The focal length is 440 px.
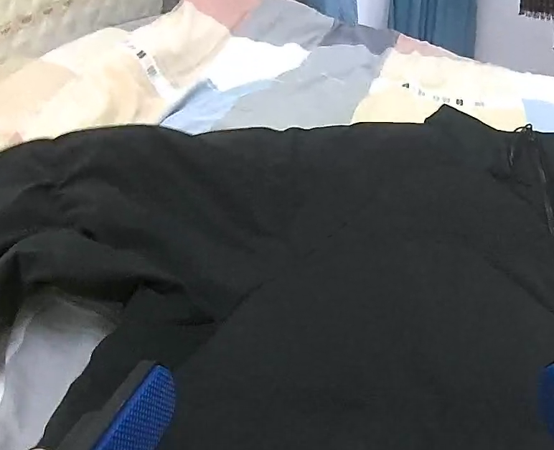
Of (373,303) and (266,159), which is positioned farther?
(266,159)

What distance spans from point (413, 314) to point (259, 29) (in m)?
0.73

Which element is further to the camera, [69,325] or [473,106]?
[473,106]

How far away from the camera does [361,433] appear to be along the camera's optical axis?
18.6cm

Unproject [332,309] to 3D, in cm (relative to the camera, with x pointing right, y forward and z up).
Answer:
(3.2, 25.1, -4.9)

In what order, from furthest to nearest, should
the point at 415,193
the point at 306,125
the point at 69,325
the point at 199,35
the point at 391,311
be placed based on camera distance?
the point at 199,35 > the point at 306,125 > the point at 415,193 > the point at 69,325 > the point at 391,311

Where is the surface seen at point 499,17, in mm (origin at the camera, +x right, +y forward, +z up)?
(1054, 1804, 1047)

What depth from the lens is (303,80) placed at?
0.65 m

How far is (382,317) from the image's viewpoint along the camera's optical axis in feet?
0.80

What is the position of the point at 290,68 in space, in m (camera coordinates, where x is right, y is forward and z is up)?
(0.017, 0.702, 0.259)

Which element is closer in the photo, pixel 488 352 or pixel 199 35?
pixel 488 352

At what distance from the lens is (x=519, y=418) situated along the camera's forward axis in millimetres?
177

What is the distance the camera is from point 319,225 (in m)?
0.31

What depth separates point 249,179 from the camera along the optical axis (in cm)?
33.6

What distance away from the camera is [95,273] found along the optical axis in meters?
0.24

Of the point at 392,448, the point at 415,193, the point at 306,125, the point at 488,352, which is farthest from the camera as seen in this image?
the point at 306,125

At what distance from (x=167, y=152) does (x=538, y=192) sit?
319 millimetres

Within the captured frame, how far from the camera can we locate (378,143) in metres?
0.39

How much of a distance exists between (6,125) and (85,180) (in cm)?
30.4

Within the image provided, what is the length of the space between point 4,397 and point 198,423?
0.502ft

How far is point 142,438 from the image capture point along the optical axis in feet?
0.31

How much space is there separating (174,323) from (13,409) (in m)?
0.13

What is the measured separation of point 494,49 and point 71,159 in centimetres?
219.3
